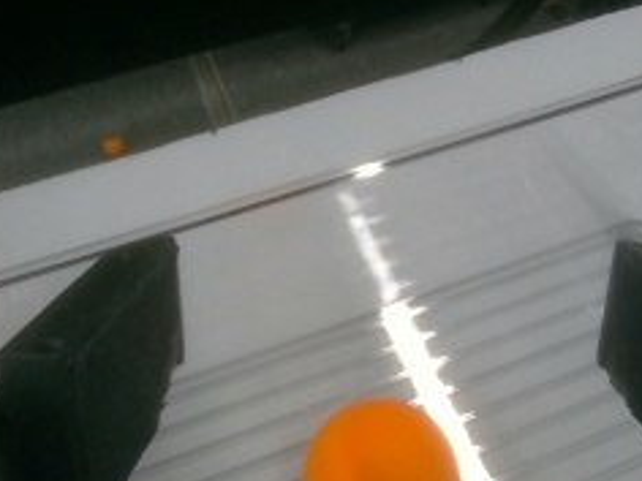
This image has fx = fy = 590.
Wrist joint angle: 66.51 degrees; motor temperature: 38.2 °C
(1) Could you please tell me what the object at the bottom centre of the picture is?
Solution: It is an orange ball, partly cut off by the bottom edge of the picture.
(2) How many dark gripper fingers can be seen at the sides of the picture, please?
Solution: There are two dark gripper fingers, one on each side.
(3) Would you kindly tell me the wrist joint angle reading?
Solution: The wrist joint angle is 66.51 degrees.
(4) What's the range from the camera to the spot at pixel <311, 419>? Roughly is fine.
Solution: 19 cm.
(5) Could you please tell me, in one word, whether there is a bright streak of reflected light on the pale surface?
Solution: Yes
